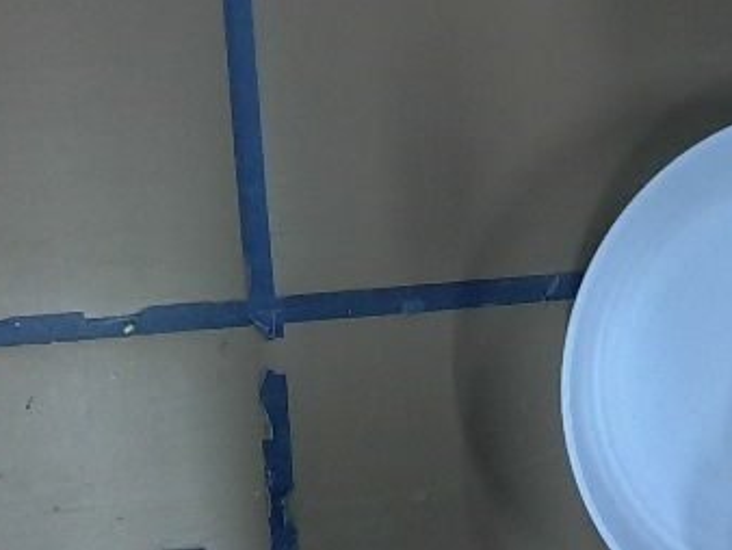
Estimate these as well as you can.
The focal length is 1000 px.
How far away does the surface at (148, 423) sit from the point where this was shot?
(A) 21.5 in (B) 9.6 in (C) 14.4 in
(C) 14.4 in
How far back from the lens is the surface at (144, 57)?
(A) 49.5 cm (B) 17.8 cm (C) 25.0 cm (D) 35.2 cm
(D) 35.2 cm
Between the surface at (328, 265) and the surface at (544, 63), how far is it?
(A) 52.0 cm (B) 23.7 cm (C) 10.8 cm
(C) 10.8 cm
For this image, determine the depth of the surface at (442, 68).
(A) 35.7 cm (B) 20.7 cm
(A) 35.7 cm
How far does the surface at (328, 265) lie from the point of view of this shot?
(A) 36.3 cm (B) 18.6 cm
(A) 36.3 cm
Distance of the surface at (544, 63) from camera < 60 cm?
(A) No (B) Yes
(B) Yes
